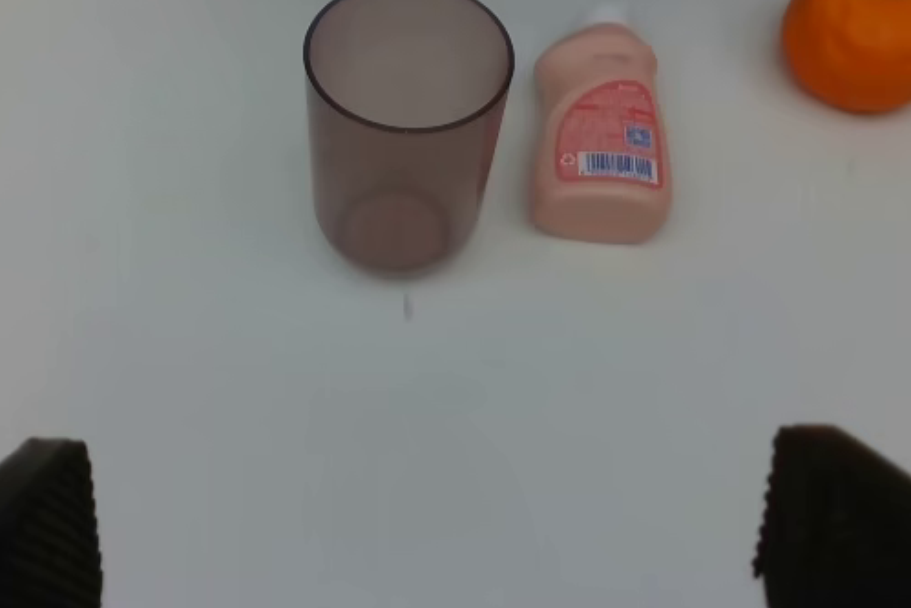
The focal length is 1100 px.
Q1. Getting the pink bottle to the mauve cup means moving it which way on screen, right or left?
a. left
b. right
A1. a

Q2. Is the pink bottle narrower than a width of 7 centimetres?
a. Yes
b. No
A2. a

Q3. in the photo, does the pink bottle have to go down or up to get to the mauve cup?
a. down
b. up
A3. b

